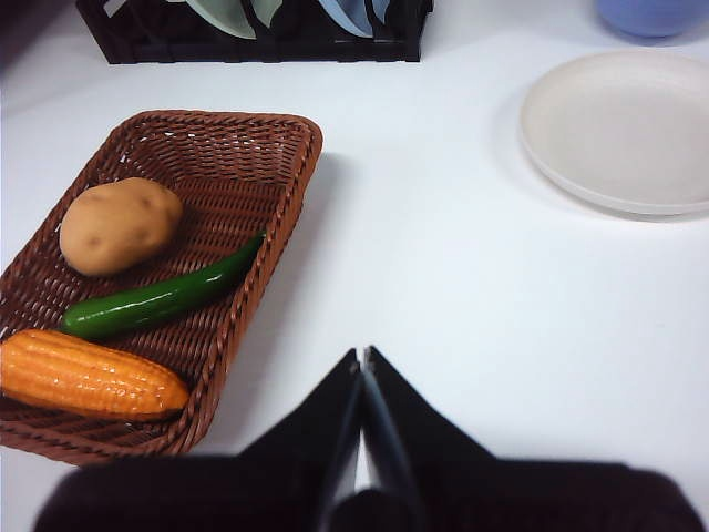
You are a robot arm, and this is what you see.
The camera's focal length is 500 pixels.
**Question:** depth of the spot at pixel (329, 377)
Tell me briefly.
**Answer:** Around 110 millimetres.

**Question:** Estimate the distance between the camera and the spot at pixel (312, 287). Answer in a sentence.
**Answer:** The spot at pixel (312, 287) sits about 385 millimetres away.

**Question:** Checking: how far is the spot at pixel (276, 78) from my camera right now? Answer in a sentence.
**Answer:** That's 561 millimetres.

**Question:** What distance separates the spot at pixel (634, 52) from the spot at pixel (236, 31)? Tell me briefly.
**Answer:** Just about 403 millimetres.

